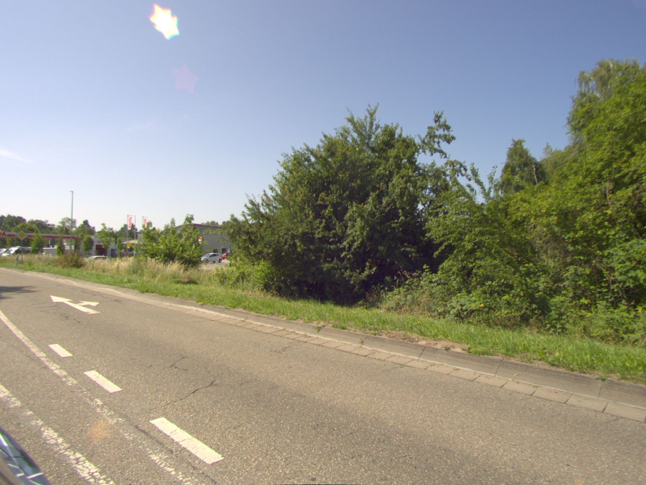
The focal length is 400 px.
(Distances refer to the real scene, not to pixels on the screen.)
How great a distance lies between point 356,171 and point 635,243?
6854mm

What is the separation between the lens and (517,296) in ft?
27.1

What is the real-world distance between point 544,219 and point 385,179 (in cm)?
480

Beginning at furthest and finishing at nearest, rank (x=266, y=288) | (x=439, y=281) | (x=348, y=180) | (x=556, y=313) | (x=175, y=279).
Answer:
(x=175, y=279)
(x=266, y=288)
(x=348, y=180)
(x=439, y=281)
(x=556, y=313)

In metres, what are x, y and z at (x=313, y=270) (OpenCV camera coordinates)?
(-0.26, 0.76, 11.34)

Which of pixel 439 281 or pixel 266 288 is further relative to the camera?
pixel 266 288

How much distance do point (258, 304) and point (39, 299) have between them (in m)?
7.88

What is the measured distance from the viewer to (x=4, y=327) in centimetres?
831

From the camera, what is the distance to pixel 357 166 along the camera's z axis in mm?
12077

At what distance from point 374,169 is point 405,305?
520 cm

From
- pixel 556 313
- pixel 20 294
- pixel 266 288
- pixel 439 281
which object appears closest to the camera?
pixel 556 313

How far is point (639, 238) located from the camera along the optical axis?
7.91 metres

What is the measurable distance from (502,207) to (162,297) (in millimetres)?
10285

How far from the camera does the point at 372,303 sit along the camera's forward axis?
1145cm

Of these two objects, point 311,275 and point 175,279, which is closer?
point 311,275

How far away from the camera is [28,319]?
930 centimetres

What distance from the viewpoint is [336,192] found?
11.6m

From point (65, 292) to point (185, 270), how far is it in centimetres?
1014

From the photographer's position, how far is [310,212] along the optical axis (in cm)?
1206

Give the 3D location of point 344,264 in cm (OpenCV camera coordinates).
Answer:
(65, 65, 1230)

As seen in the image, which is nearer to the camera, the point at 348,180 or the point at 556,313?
the point at 556,313

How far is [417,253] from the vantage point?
1138cm

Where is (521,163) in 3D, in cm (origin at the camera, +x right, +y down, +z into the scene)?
(2530, -985, 5152)
